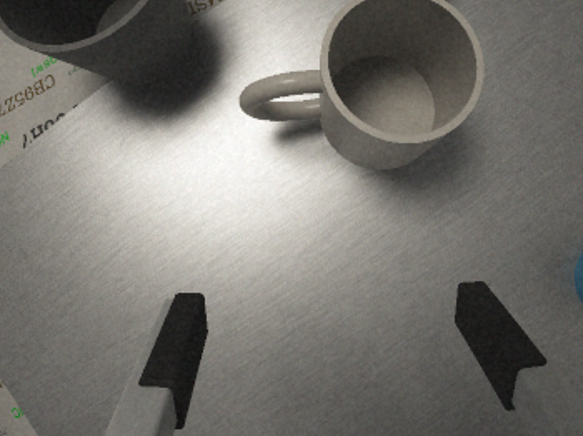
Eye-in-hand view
Input: For the point at 442,42 and the point at 552,47, which is farther from the camera? Answer in a sentence.
Output: The more distant is the point at 552,47.
Input: Would you say the point at 470,69 or the mug at 382,79 is farther from the camera? Answer in a sentence.
Output: I think the mug at 382,79.
Input: Give me the range from the camera to the point at 370,406. Tell me briefly.
Output: About 28.0 cm.
Input: Please compute the straight-line distance between the mug at 382,79 and the point at 470,69. Tell me briefly.
Output: Roughly 7.8 cm in a straight line.
Input: Please report the distance between the lens and the point at 573,200. Answer in a sentence.
Output: It's roughly 27.9 cm from the lens.
Input: Work out how far the point at 147,298 is from the camera's viewpoint. Answer in a sentence.
Output: It's about 28.7 cm away.
Input: distance between the point at 147,298 and the point at 370,406? Tell me briefly.
Output: Roughly 13.4 cm in a straight line.
